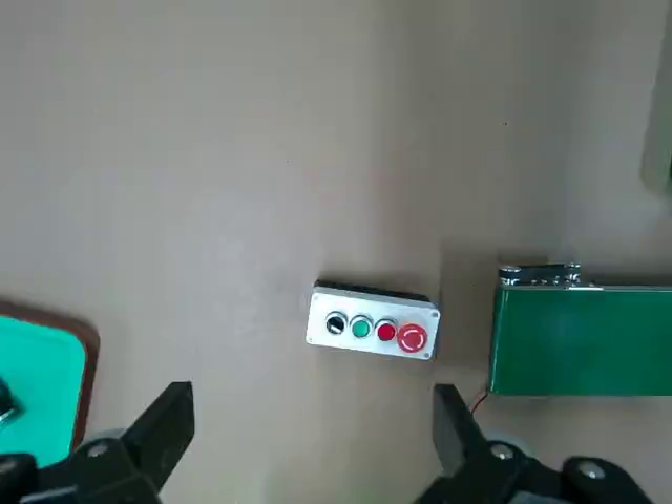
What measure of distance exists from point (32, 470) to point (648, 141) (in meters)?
0.717

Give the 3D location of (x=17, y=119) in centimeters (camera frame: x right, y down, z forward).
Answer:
(-42.9, -18.6, 54.1)

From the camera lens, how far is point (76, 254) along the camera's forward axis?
1.897 feet

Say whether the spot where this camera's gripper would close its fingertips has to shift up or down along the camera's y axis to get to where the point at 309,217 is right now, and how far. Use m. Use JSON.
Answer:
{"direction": "up", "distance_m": 0.107}

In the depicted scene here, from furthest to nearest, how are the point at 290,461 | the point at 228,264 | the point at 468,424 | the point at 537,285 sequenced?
1. the point at 290,461
2. the point at 228,264
3. the point at 537,285
4. the point at 468,424

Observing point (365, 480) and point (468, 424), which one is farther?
point (365, 480)

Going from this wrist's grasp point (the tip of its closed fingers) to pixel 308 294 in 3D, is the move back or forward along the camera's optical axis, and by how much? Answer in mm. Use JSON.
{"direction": "forward", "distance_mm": 439}

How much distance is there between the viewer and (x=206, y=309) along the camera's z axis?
0.597 meters

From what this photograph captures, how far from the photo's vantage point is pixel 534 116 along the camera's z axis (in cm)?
55.1

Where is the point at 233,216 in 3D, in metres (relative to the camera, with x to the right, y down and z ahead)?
(-0.146, -0.057, 0.571)

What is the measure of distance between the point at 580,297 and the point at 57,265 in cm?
73.0

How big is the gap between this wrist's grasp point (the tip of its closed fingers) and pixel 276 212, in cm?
43.7

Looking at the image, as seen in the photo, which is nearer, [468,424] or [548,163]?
[468,424]

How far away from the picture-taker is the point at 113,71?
531 mm

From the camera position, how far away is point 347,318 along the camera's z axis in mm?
531

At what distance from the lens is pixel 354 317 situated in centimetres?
53.0

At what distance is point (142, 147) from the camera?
0.551 m

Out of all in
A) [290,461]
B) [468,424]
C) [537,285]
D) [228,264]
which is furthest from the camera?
[290,461]

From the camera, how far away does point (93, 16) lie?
1.698 ft

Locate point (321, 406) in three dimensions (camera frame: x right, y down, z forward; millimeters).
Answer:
(-25, 231, 631)

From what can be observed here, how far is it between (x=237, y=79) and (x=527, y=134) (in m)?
0.399

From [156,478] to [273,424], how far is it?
21.91 inches

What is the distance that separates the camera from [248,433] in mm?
638

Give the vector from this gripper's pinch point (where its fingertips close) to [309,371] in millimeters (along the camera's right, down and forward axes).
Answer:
(-35, 122, 463)

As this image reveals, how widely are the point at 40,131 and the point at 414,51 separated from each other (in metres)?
0.512

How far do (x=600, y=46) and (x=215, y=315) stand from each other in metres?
0.644

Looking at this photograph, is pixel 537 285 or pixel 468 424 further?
pixel 537 285
